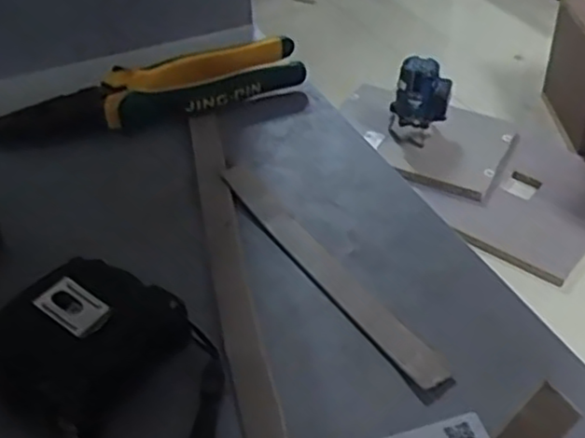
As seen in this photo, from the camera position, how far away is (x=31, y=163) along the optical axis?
1.409 feet

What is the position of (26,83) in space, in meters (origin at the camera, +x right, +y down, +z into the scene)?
(-0.185, -0.095, 0.509)

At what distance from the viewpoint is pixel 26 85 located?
508 mm

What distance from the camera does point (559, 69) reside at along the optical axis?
59.35 inches

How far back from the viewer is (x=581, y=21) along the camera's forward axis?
4.761 feet

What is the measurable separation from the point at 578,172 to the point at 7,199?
1220 mm

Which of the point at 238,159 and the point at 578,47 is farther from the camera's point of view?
the point at 578,47

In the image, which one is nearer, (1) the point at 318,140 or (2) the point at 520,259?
(1) the point at 318,140

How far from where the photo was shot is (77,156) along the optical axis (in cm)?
43.9

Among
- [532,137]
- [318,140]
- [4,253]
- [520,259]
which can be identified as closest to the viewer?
[4,253]

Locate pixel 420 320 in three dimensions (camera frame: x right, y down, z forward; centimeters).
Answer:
(6.2, 4.9, 33.7)

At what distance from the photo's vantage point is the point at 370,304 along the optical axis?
1.135 feet

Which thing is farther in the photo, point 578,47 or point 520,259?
point 578,47

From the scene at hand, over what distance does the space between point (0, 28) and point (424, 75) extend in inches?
38.35

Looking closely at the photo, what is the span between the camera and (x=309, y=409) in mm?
295

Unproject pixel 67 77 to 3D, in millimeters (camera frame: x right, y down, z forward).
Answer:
(-161, -102, 523)

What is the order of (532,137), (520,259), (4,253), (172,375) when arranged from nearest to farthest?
(172,375) < (4,253) < (520,259) < (532,137)

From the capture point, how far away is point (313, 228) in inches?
15.36

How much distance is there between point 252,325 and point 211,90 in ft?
0.60

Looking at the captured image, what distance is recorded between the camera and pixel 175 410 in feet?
0.98

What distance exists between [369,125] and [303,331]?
1.20m

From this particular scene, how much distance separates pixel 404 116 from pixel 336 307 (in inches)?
43.20
